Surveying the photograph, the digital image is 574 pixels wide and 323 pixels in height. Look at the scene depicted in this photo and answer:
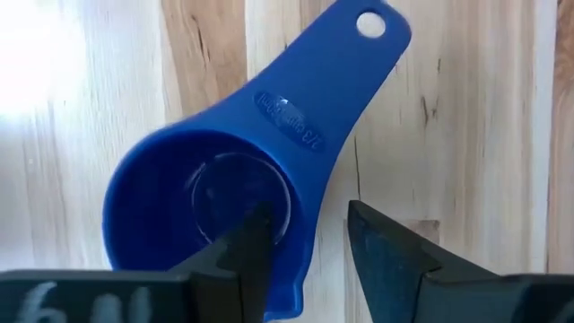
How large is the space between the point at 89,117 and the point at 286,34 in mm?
112

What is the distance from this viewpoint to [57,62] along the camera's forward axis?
0.500 feet

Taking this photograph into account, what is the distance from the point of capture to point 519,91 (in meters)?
0.124

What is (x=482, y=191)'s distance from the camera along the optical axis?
0.130 metres

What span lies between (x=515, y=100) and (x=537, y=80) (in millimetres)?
12

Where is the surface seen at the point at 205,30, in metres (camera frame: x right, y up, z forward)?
(-0.040, 0.064, 0.140)

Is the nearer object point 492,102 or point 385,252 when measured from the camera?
point 385,252

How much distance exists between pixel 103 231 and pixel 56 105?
0.098 metres

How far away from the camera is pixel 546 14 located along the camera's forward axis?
0.120 m

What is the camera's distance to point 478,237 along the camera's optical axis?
0.132 metres

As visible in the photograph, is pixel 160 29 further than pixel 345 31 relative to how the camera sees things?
Yes

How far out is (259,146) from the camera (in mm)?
94

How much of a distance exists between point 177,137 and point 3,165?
0.140 meters

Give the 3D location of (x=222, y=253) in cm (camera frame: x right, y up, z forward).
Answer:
(-1.5, -2.0, 6.5)

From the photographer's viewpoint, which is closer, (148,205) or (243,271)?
(243,271)

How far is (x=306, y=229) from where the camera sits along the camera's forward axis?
9.5cm

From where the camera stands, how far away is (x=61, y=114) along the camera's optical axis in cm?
15.5

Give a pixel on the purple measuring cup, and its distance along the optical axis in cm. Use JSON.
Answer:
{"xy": [207, 189], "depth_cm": 13.9}
